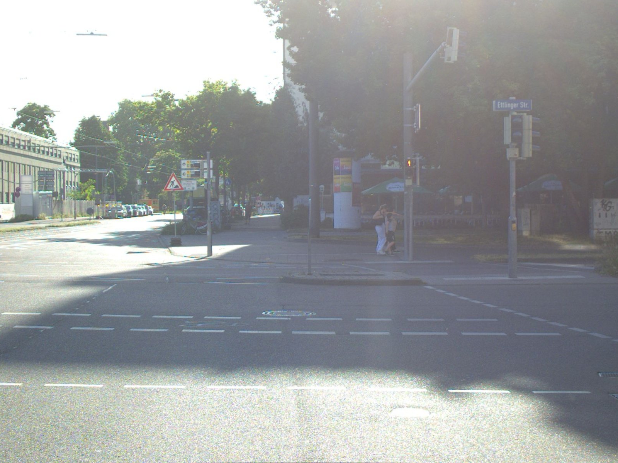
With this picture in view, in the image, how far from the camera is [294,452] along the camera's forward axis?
28.1 feet

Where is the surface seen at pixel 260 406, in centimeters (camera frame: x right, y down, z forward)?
(-39, 139, 1059)

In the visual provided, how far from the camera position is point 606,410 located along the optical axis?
10610 mm

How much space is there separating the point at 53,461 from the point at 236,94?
226 ft

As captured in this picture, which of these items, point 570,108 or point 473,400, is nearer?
point 473,400

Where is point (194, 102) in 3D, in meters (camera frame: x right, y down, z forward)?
(-6.70, -7.50, 77.28)

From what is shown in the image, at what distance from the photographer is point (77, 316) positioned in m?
17.9

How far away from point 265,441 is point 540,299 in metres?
13.0

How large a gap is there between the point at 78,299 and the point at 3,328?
178 inches

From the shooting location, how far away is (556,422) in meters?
9.97

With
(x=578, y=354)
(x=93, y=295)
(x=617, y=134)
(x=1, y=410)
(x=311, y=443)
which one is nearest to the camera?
(x=311, y=443)

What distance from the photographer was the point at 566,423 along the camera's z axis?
10054 millimetres

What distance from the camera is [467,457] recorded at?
8.53 m

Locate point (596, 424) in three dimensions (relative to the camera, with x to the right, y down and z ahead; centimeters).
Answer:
(216, 144, 994)

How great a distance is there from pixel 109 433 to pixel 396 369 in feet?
14.6

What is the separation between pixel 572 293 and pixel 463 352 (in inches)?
337

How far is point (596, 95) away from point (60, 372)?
33.2 metres

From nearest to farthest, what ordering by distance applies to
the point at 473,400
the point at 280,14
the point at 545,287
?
the point at 473,400 → the point at 545,287 → the point at 280,14

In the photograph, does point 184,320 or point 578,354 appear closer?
point 578,354

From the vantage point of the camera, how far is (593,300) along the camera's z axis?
2117 centimetres

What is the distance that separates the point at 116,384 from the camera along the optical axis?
11.7m

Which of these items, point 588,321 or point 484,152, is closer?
point 588,321

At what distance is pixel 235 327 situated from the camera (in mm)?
16989
